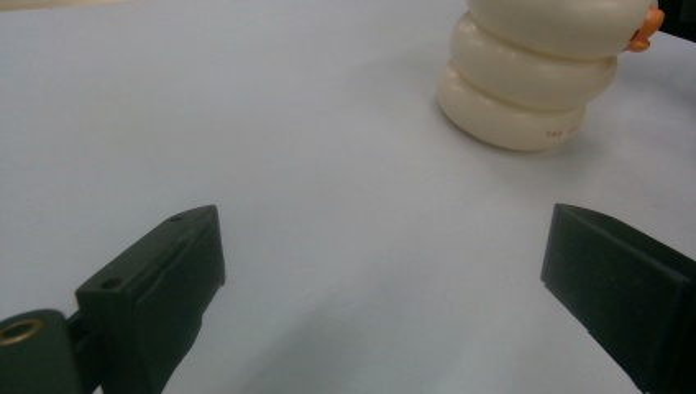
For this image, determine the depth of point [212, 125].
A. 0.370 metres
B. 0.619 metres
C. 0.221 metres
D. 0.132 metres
C.
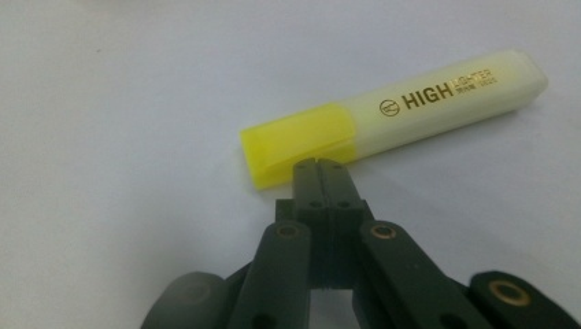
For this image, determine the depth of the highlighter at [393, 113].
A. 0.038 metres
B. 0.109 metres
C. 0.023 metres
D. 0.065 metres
B.
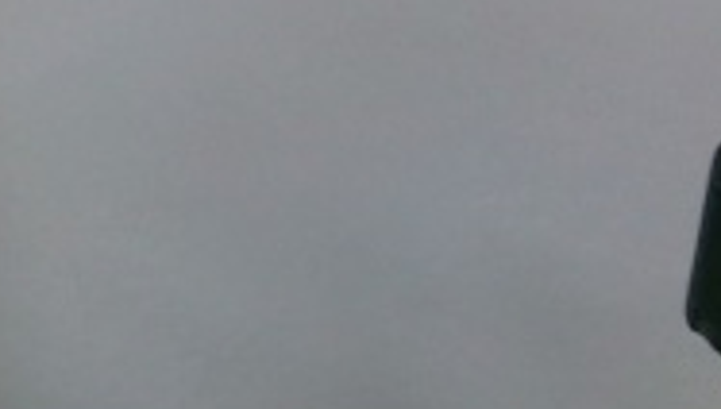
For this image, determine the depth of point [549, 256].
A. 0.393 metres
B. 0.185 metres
B.
